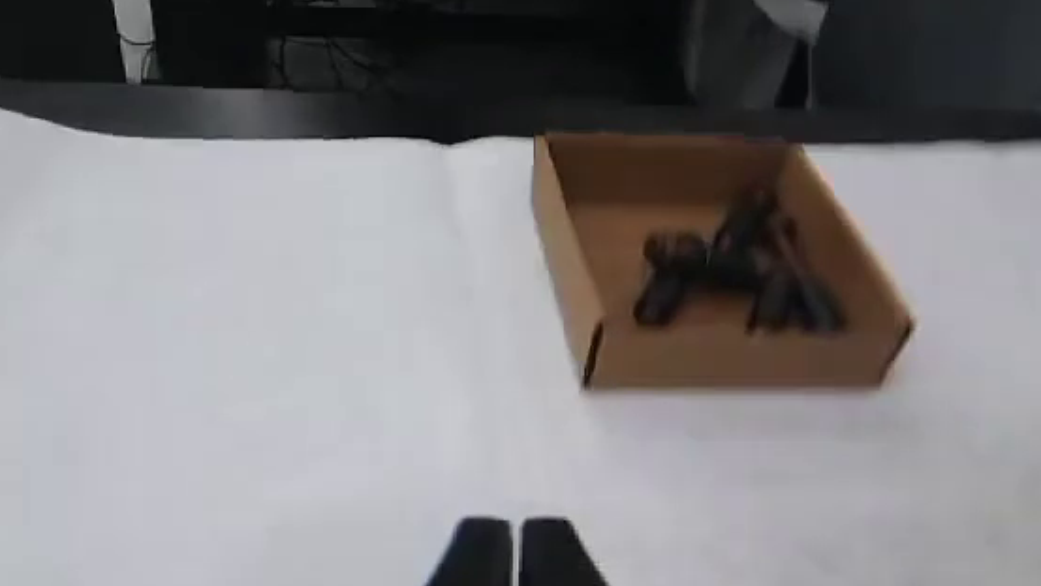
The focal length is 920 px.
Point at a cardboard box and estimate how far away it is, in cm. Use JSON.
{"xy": [748, 357], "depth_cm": 40.7}
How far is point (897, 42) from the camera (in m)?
1.12
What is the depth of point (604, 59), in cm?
225.4
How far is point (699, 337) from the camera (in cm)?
39.7
